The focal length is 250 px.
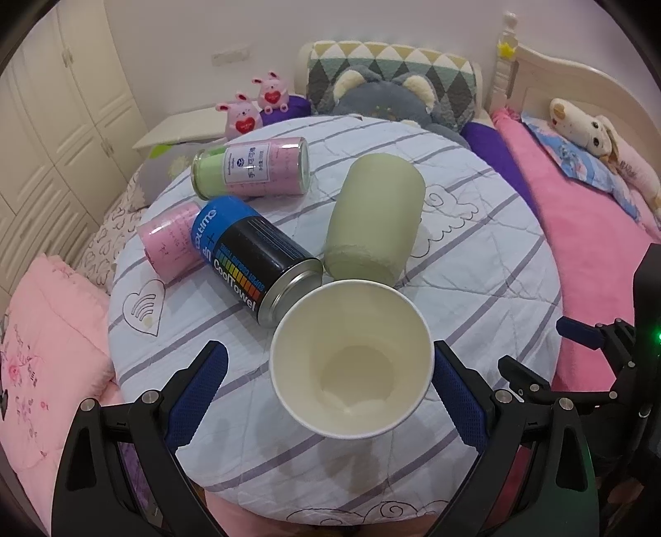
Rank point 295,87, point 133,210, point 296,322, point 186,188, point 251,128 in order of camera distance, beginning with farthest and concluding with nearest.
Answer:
point 133,210 > point 295,87 > point 251,128 > point 186,188 > point 296,322

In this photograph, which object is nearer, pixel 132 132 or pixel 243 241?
pixel 243 241

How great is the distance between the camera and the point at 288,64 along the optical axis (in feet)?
3.027

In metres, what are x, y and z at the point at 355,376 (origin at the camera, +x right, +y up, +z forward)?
(0.018, -0.059, 0.135)

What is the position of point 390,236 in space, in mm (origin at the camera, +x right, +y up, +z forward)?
(47, 25, 176)

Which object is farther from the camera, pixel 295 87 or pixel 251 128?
pixel 295 87

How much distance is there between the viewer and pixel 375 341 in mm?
138

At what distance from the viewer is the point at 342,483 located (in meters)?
0.131

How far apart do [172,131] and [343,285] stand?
149.9 cm

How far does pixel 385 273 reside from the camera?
0.583 ft

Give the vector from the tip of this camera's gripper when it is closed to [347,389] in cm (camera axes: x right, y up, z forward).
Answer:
(1.3, -3.1, 0.0)

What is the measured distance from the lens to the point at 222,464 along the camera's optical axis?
0.139m

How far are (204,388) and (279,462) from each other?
0.349 ft

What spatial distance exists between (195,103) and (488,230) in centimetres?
171.3

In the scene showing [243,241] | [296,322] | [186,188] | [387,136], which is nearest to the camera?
[296,322]

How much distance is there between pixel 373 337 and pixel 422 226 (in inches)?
6.17

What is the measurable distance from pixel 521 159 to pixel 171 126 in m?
1.734

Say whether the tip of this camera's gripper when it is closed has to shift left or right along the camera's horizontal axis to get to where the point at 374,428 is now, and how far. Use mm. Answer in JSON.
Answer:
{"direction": "right", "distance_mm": 21}

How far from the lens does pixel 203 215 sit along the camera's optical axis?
0.195 meters

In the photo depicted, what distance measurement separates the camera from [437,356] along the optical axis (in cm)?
9.7

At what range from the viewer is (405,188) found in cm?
19.0

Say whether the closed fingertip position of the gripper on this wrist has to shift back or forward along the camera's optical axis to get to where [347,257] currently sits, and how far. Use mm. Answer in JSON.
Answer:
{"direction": "forward", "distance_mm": 46}

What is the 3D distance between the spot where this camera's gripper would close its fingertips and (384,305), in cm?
3.6

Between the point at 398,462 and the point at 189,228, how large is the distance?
25.6 centimetres

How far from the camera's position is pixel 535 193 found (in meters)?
0.500

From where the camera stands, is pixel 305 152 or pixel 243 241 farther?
pixel 305 152

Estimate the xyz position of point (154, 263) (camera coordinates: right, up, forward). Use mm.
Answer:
(-149, 6, 189)
